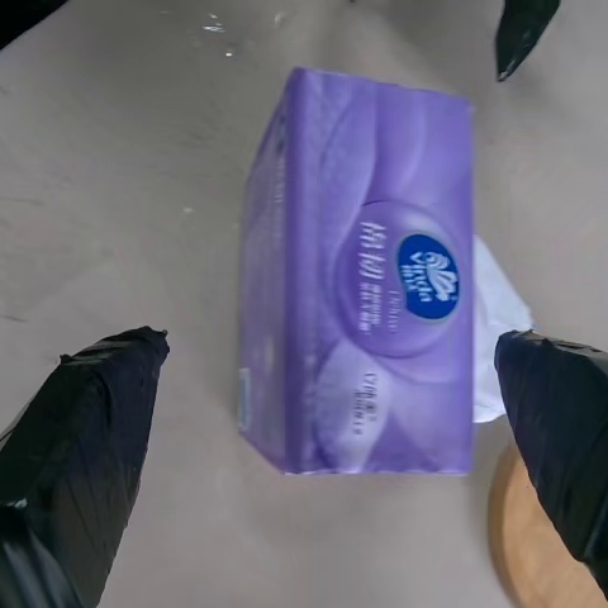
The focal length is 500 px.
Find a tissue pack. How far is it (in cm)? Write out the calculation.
Position in the image: (356, 316)
Edges: (354, 471), (363, 79)
Size in pixels = √((363 − 354)² + (471 − 79)²) = 392 px
True size ≈ 11.7 cm
Distance from the camera = focal length × true size / size in pixels = 500 × 11.7 / 392 = 14.9 cm
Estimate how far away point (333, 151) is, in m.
0.151
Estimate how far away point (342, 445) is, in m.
0.139
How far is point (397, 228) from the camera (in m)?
0.150
